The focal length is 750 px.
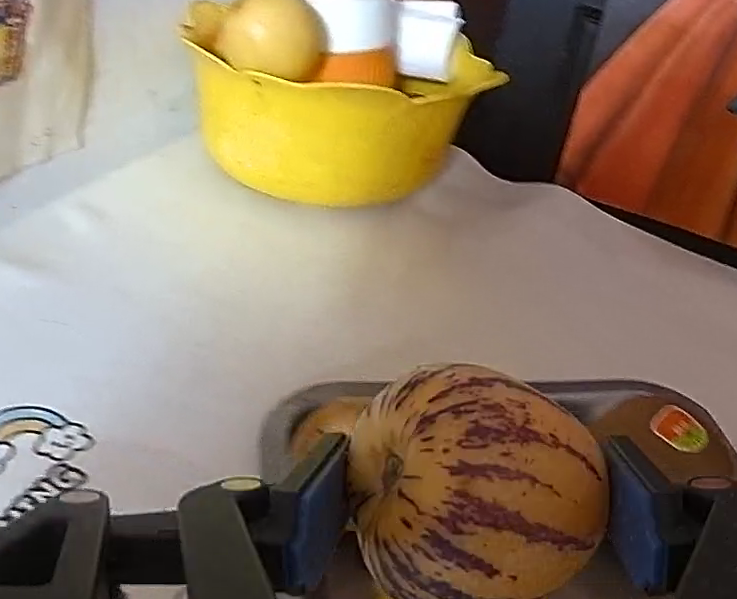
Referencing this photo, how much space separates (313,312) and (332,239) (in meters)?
0.080

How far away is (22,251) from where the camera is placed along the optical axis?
0.384 m

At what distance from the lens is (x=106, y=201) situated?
1.461 feet

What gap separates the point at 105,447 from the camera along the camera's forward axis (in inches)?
11.10

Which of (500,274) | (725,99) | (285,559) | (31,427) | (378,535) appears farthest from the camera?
(725,99)

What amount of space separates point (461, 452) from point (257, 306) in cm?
27.1

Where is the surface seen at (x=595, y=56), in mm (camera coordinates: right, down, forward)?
(235, -257, 725)

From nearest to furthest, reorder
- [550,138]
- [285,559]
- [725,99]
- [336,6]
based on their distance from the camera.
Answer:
[285,559] → [336,6] → [725,99] → [550,138]

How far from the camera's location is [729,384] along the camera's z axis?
1.263ft

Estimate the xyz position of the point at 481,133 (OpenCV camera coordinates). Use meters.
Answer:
(0.125, -0.187, 0.813)

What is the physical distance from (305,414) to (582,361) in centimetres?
16.4

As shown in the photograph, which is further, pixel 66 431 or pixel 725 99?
pixel 725 99

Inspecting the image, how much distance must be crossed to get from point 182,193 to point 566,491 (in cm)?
39.6

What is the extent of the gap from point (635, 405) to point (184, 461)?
17.9cm

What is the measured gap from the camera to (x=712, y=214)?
2.497ft

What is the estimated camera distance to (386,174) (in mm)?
457

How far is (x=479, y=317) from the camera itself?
1.330 feet

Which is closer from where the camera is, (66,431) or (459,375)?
(459,375)

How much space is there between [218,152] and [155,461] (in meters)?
0.243

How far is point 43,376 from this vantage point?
1.008ft

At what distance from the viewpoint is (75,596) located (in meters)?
0.074

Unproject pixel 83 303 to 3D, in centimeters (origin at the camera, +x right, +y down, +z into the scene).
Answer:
(-14.5, 0.3, 35.6)
